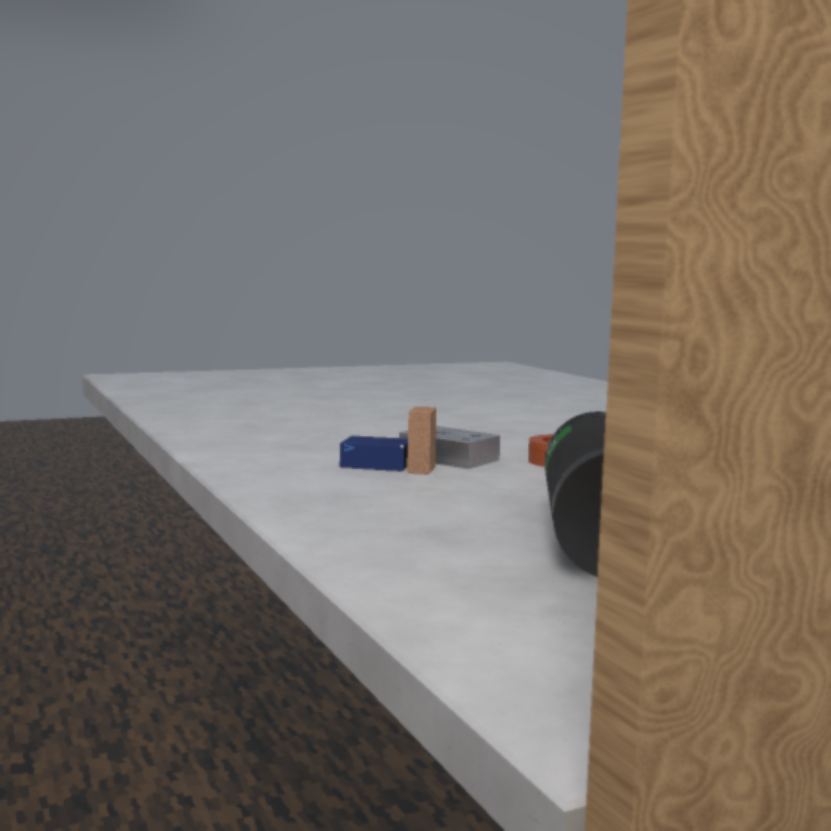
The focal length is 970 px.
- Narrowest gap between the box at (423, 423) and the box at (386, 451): 0.004 metres
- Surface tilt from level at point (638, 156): 90°
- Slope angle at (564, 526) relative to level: 90°
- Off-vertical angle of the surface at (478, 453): 0°
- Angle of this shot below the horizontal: 9°
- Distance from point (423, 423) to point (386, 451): 0.039 metres
